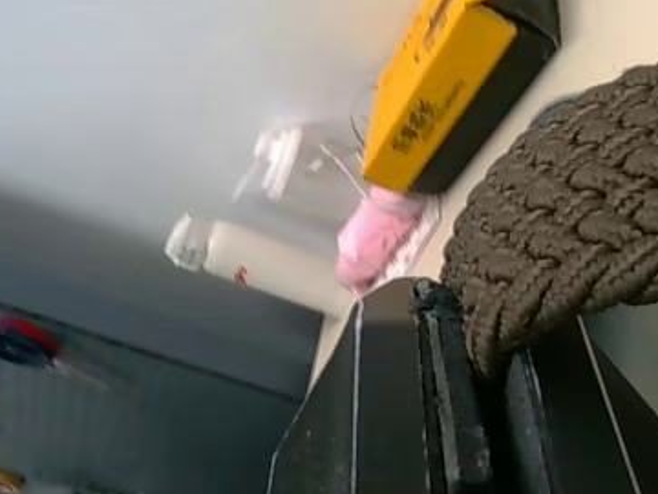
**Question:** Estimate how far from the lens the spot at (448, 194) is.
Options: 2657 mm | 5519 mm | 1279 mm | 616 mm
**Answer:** 616 mm

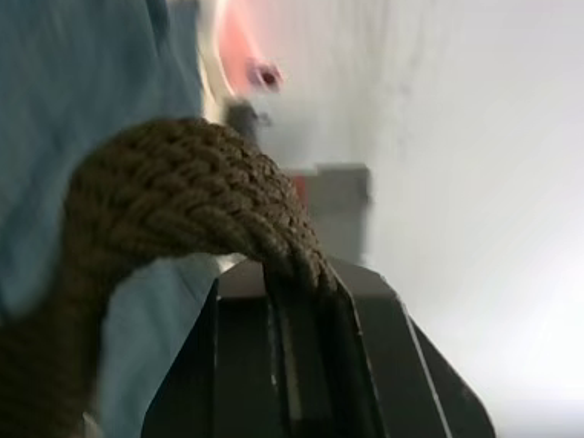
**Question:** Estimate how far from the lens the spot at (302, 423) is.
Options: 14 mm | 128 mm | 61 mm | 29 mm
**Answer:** 61 mm

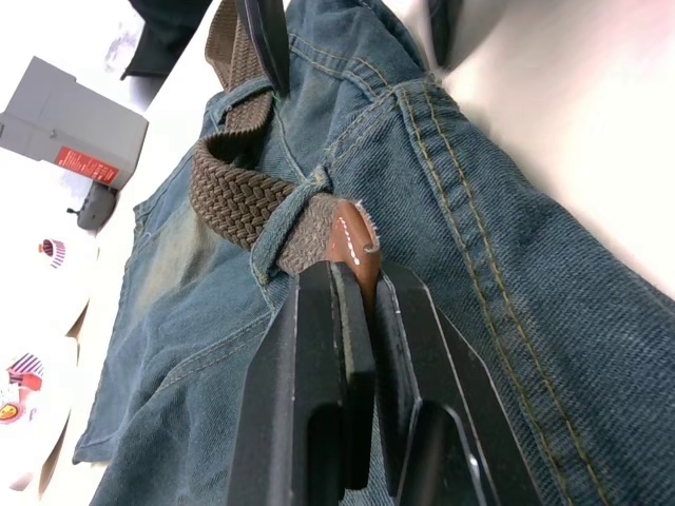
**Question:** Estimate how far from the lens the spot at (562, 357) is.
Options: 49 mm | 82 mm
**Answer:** 82 mm

